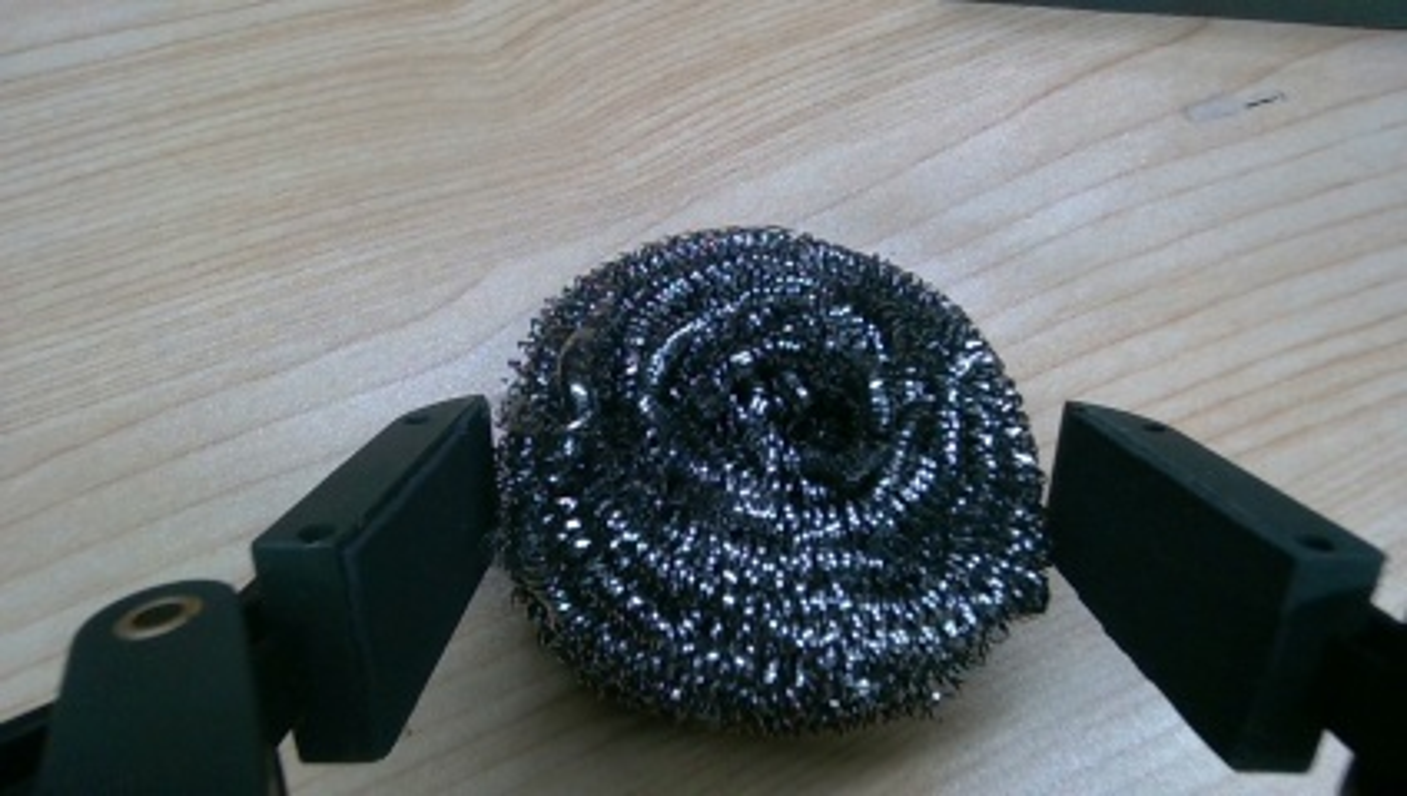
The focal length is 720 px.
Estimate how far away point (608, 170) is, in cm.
13.7
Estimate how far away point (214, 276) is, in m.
0.129
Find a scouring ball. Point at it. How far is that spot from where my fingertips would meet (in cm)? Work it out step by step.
Where the fingertips would meet: at (765, 446), depth ≈ 11.4 cm
Scouring ball: at (774, 552), depth ≈ 7.8 cm
Forward = object depth − fingertip depth = 7.8 − 11.4 = -3.6 cm
Right of the fingertips ≈ -0.2 cm
Down from the fingertips ≈ 0.9 cm
Distance = √(forward² + right² + down²) = √((-3.6)² + (-0.2)² + 0.9²) = 3.7 cm
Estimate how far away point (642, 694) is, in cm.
7.4
